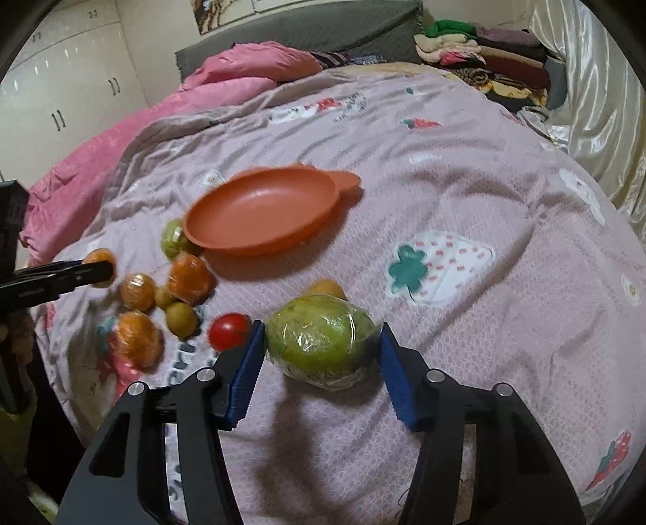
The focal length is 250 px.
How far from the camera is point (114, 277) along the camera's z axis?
17.4 centimetres

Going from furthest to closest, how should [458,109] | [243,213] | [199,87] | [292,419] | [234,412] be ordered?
1. [199,87]
2. [458,109]
3. [243,213]
4. [292,419]
5. [234,412]

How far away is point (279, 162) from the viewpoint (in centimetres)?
29.4

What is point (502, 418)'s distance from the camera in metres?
0.047

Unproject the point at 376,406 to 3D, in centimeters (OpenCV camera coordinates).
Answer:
(2.8, 7.1, 10.8)

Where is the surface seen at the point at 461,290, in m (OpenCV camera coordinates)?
(0.086, 0.015, 0.133)

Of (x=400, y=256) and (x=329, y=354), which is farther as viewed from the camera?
(x=400, y=256)

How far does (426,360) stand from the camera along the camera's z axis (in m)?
0.115

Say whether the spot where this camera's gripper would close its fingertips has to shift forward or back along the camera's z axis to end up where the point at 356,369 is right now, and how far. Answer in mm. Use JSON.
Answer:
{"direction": "back", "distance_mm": 38}

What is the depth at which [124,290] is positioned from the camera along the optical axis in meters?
0.178

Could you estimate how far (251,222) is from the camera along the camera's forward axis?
0.224 meters

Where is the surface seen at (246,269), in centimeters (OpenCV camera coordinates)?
(-5.7, 0.3, 18.6)

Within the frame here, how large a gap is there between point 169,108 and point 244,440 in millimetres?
690

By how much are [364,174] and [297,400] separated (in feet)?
0.692

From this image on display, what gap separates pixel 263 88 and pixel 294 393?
919 millimetres

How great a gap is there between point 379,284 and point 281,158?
0.754 feet

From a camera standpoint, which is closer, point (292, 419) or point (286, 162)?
point (292, 419)

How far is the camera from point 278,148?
319mm

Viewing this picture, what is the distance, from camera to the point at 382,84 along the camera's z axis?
559 millimetres

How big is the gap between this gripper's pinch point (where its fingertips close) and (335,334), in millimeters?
39

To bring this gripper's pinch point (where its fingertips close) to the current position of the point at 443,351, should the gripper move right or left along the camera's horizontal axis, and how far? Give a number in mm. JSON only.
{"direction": "right", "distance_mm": 65}

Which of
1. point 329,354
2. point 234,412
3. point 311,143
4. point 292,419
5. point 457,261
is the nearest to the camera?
point 234,412

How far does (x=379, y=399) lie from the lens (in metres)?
0.110

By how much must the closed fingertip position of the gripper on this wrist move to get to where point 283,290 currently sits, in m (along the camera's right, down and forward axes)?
(-0.026, -0.020, 0.039)

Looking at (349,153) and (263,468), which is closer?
(263,468)

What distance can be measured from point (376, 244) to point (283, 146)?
235 millimetres

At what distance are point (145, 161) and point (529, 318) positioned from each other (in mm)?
623
